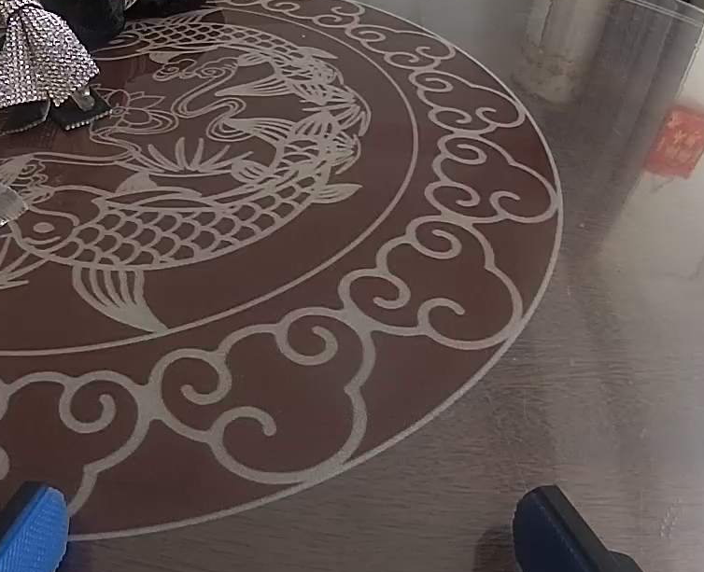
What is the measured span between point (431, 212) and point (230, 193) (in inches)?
2.49

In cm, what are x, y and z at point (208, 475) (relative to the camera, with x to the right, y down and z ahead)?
(-3.0, 4.0, 11.5)

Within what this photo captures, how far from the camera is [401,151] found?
0.20 m

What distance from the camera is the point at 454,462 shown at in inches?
4.91

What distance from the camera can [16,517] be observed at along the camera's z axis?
3.26 inches

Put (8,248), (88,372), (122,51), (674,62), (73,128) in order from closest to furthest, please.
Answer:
(88,372) → (8,248) → (73,128) → (122,51) → (674,62)

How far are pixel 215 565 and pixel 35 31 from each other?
179mm

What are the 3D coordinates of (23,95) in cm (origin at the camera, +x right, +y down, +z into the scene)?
(-11.3, -7.0, 17.1)

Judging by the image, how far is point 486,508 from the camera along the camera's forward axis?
118mm

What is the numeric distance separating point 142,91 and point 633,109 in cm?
23.0

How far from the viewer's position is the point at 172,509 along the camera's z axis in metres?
0.11

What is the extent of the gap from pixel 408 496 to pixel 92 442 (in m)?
0.07

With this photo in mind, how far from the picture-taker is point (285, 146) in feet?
0.64

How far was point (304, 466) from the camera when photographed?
120mm

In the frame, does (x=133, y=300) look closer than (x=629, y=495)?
No

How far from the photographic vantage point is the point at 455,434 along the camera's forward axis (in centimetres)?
13.0

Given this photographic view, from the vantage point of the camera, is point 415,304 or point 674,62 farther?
point 674,62

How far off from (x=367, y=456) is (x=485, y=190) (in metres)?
0.11

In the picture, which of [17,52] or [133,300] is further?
[17,52]

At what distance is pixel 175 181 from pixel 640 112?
226 mm

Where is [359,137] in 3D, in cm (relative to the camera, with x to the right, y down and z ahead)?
(0.3, -5.3, 20.3)

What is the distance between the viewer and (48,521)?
3.59 inches

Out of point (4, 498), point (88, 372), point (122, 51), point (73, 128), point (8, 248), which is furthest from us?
point (122, 51)
